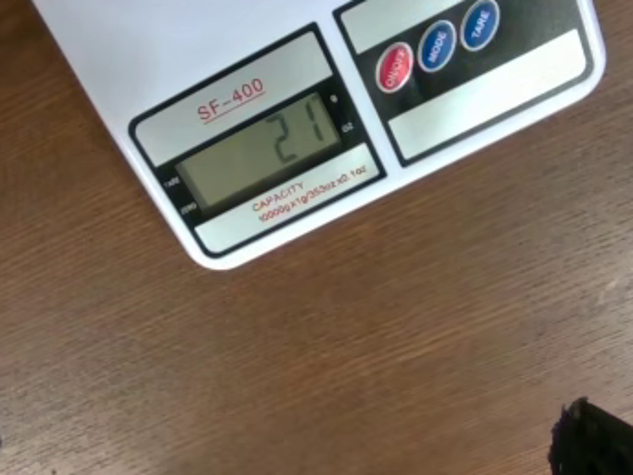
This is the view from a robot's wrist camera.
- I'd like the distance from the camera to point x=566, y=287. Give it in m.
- approx. 0.23m
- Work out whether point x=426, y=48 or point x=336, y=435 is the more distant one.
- point x=336, y=435
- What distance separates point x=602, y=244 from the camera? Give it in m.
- approx. 0.23m
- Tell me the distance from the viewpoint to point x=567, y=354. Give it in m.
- approx. 0.24m
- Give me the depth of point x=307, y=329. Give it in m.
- approx. 0.24m
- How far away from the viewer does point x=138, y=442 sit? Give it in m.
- approx. 0.25m
